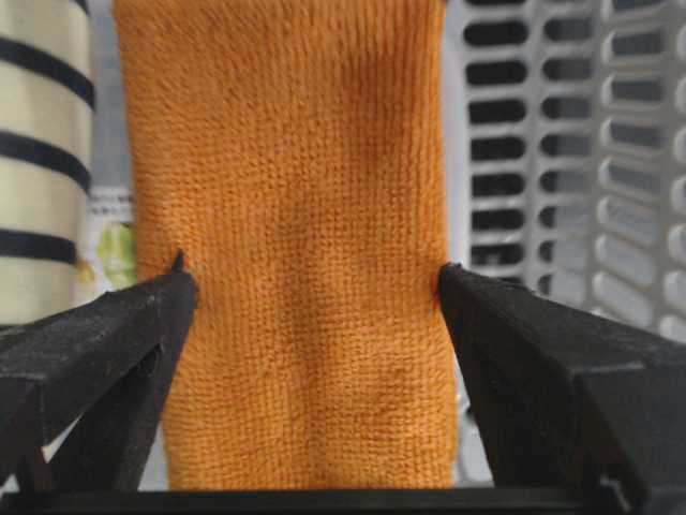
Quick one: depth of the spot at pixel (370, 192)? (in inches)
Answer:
6.3 inches or so.
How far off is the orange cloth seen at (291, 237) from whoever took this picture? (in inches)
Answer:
6.4 inches or so.
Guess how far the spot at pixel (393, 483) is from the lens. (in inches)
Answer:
It's about 6.6 inches away.
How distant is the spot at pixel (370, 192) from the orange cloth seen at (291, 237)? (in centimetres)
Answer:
My estimate is 2.2 centimetres.
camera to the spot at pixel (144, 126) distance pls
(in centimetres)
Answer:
Around 16.0 centimetres.
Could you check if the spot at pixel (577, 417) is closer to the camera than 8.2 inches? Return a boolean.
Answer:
true
